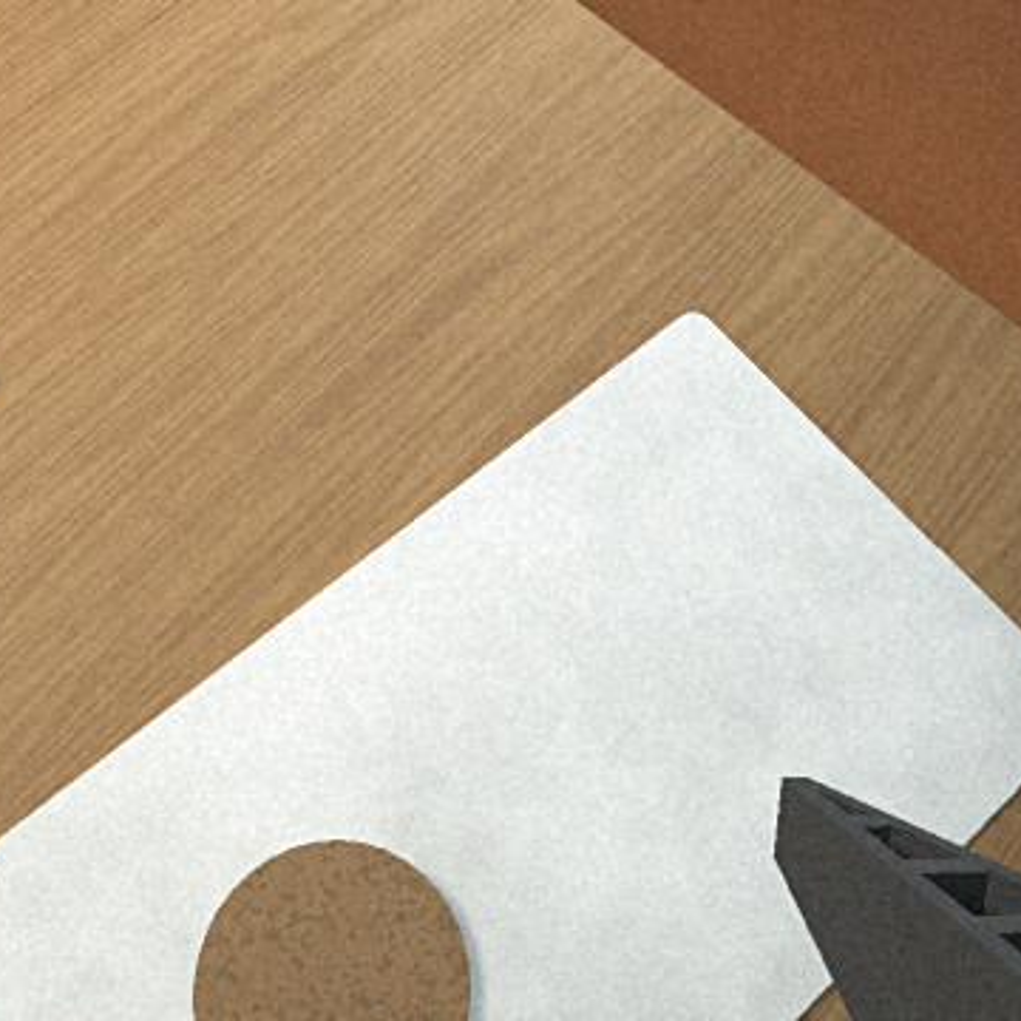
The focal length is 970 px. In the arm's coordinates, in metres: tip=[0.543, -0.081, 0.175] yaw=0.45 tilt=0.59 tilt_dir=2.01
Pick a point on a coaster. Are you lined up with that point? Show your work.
Coaster: pixel (333, 943)
Going straight down, the gripper lands at: (378, 832)
Gap right in the picture ≈ -0.015 m
Gap up in the picture ≈ -0.033 m
Picture right, in the arm's axes = (cos(yaw), sin(yaw)) = (cos(0.45), sin(0.45)) = (0.900, 0.435)
Picture up, in the arm's axes = (-sin(yaw), cos(yaw)) = (-0.435, 0.900)
Move = gap right × picture right + gap up × picture up = -0.015 × (0.900, 0.435) + (-0.033) × (-0.435, 0.900) = (0.001, -0.036) m
Goal = tip + move = (0.543, -0.081) + (0.001, -0.036) = (0.544, -0.117) m
Distance to move = √(0.001² + (-0.036)²) = 0.036 m
Lined up (within 0.02 m)? 0.036 ≥ 0.02, so no
